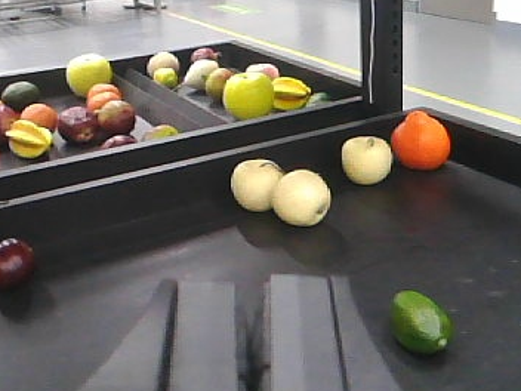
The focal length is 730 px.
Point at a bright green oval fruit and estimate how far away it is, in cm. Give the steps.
Location: (424, 329)
Endpoints: (391, 322), (450, 322)
Size in pixels = 450 − 391 = 59 px
Real size ≈ 5.9 cm
Distance = focal length × real size / size in pixels = 730 × 5.9 / 59 = 73.0 cm
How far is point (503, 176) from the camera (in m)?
1.150
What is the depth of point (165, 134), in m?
1.268
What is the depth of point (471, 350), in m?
0.741
